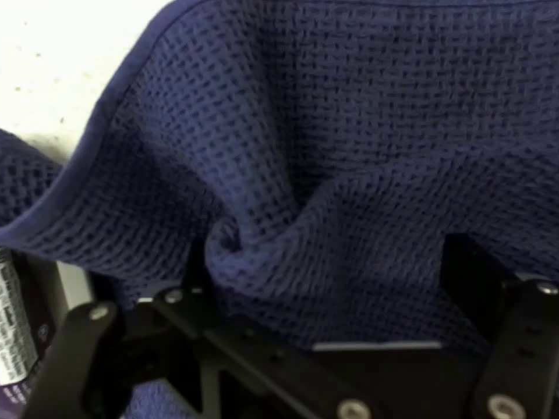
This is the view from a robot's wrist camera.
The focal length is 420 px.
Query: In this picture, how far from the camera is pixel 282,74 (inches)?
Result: 5.9 inches
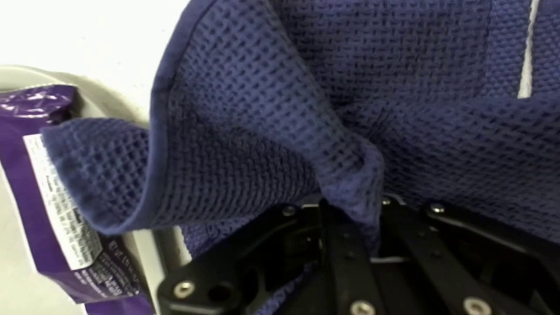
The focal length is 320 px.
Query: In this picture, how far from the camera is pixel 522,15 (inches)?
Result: 5.6 inches
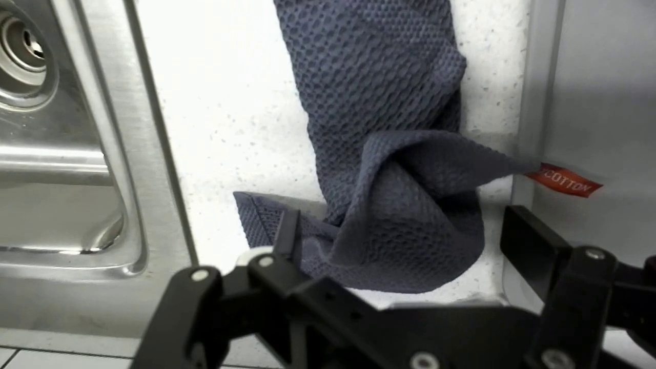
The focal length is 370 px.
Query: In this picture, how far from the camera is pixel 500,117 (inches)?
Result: 8.5 inches
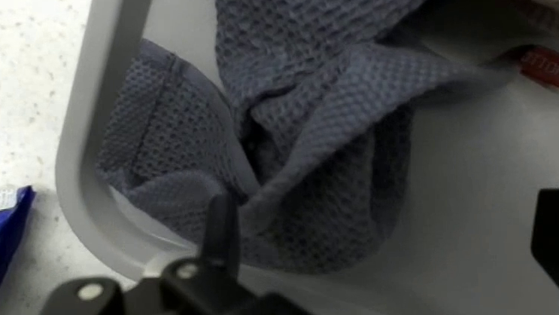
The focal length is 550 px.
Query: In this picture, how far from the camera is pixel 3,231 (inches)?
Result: 10.2 inches
